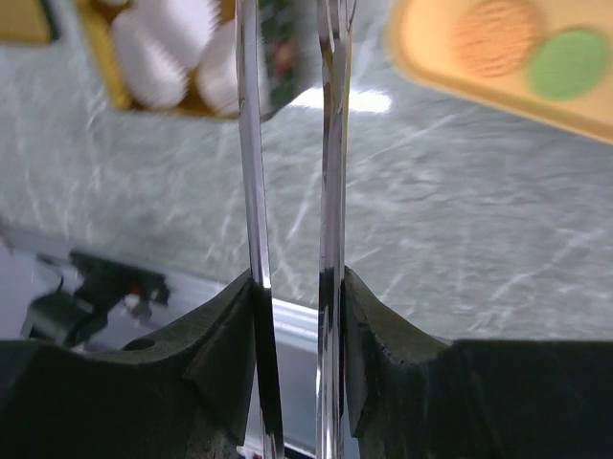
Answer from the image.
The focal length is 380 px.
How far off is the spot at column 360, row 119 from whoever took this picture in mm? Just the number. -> 324
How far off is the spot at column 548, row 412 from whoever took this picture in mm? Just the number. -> 30
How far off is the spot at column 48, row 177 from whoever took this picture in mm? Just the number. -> 554
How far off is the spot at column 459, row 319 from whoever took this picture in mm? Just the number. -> 415
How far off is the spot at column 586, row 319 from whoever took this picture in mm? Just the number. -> 356
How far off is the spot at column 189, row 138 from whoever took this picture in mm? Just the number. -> 408
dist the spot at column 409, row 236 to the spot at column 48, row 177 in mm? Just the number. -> 528
